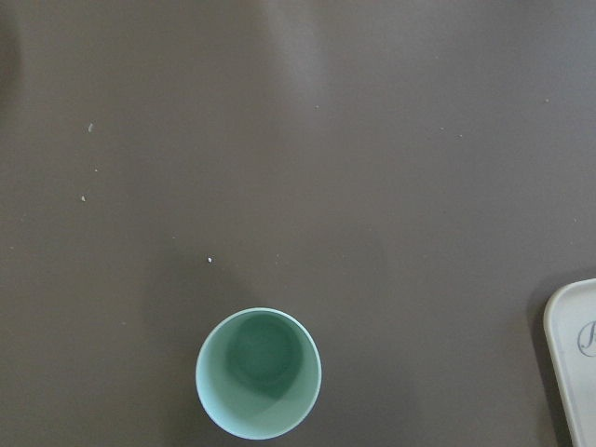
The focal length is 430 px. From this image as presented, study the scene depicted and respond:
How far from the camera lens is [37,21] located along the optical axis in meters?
0.370

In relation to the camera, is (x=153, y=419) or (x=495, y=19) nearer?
(x=153, y=419)

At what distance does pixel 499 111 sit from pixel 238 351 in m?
0.302

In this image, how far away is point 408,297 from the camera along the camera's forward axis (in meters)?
0.355

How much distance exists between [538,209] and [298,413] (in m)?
0.263

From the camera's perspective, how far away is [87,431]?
33.1 cm

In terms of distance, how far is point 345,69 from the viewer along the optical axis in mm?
377

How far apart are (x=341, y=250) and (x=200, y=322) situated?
0.417ft

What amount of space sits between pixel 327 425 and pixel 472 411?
117mm

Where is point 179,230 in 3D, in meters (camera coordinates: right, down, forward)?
(-0.097, 0.004, 0.353)

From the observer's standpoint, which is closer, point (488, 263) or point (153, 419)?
point (153, 419)

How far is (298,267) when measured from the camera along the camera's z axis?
1.161 feet

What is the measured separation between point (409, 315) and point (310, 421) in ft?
0.377

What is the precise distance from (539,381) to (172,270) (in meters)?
0.311

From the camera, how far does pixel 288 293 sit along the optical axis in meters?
0.351

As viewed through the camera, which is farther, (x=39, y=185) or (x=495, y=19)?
(x=495, y=19)

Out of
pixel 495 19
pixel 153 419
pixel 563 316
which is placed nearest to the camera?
pixel 153 419

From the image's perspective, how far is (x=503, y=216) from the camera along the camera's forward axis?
367 millimetres

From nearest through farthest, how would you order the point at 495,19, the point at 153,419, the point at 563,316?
the point at 153,419
the point at 563,316
the point at 495,19

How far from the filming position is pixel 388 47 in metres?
0.382

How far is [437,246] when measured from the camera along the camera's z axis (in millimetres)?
361

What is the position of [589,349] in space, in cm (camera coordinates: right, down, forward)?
(24.0, 10.2, 35.5)

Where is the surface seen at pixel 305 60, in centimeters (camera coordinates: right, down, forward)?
(0.6, -14.4, 37.7)
